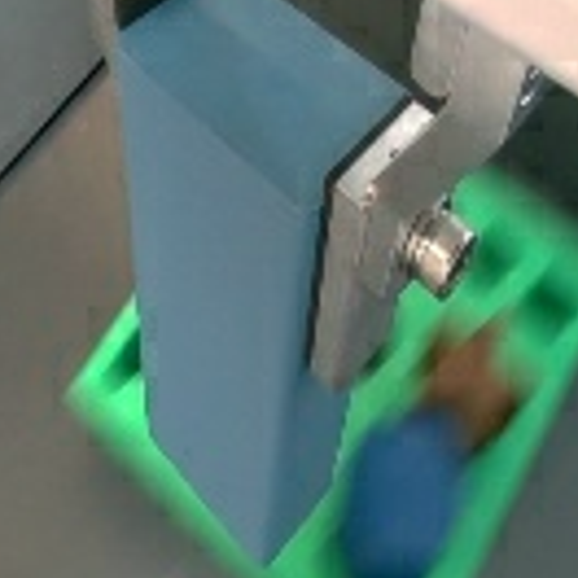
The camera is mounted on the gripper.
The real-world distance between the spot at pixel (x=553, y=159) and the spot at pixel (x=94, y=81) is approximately 34 centimeters.
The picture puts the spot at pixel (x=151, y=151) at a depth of 14 centimeters.
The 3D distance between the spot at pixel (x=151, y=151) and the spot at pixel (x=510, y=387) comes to 25 centimeters.
